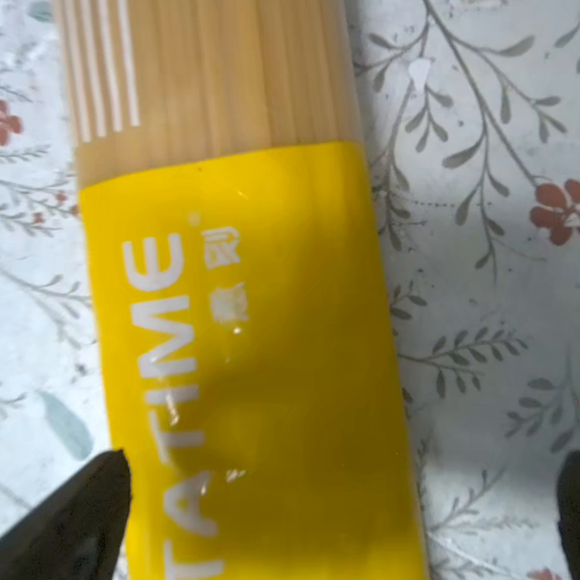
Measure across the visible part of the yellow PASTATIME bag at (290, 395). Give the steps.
Actual size: about 7.3 cm
Edges: (110, 421), (397, 380)
Size in the image = sqrt((397 - 110)^2 + (421 - 380)^2) = 290 px
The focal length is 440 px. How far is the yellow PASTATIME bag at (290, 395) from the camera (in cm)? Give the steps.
Distance = focal length * actual size / size in the image = 440 * 7.3 / 290 = 11.1 cm
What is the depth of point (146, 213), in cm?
10.6
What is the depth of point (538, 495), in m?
0.13
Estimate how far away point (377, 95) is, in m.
0.13
